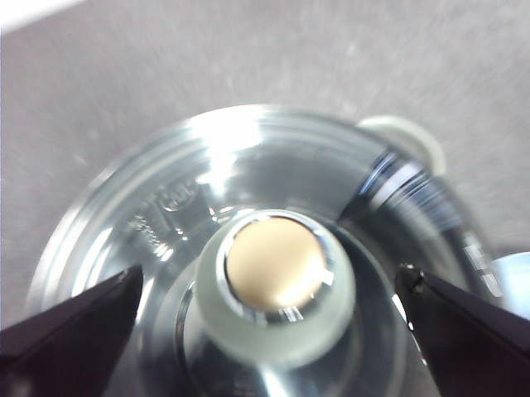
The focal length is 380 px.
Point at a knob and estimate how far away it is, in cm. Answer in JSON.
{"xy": [277, 285], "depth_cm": 14.6}
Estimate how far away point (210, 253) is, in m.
0.167
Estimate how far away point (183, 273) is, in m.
0.288
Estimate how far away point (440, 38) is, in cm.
47.9
